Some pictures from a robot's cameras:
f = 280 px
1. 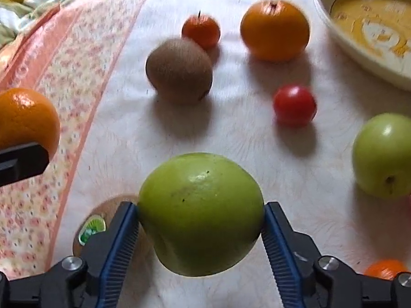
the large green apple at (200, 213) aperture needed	2 inches
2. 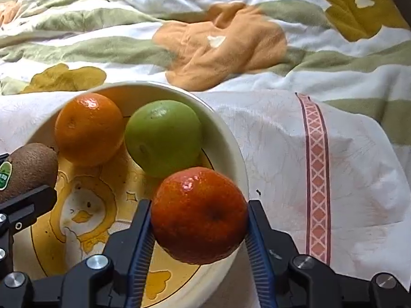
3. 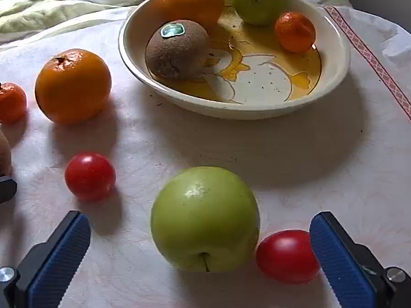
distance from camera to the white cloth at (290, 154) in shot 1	8 inches
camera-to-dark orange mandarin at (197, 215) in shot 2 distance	4 inches
